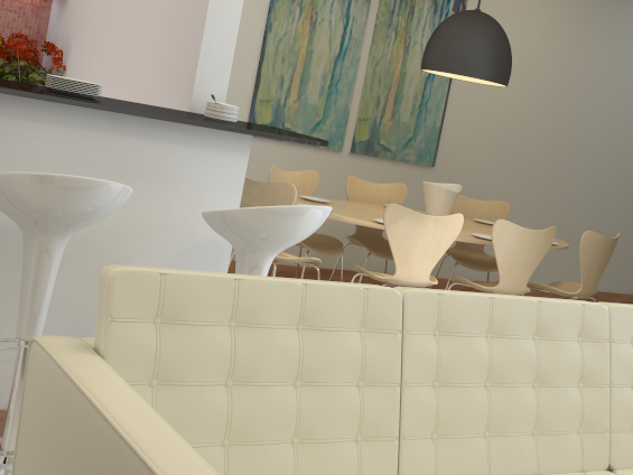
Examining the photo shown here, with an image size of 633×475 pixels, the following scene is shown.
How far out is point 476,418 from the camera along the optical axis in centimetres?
269

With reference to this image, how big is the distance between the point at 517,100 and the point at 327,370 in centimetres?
639

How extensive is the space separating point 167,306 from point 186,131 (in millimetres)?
1564

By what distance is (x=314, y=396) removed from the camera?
243 centimetres

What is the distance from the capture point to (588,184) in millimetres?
9053

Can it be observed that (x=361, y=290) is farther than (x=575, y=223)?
No

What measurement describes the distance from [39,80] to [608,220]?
5536mm

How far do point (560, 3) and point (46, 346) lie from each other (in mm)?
7190

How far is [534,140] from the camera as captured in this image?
8.63m

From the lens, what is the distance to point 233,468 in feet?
7.59

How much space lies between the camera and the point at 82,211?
10.00 ft

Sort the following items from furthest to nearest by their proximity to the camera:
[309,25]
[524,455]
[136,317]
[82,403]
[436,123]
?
1. [436,123]
2. [309,25]
3. [524,455]
4. [136,317]
5. [82,403]

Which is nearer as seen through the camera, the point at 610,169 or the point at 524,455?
the point at 524,455

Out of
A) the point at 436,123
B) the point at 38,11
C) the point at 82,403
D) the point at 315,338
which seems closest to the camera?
the point at 82,403

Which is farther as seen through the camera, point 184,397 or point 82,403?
point 184,397

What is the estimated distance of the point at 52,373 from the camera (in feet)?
6.93

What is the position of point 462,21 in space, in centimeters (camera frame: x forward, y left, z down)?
(625, -93, -138)

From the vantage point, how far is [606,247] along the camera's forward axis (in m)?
6.33

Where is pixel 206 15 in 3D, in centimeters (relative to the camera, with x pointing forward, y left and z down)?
(432, 47, -96)

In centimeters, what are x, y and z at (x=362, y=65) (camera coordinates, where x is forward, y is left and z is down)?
(762, -35, -133)

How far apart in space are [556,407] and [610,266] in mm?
6923

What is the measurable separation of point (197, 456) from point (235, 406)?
0.63 meters

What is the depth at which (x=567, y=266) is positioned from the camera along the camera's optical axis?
30.0 ft
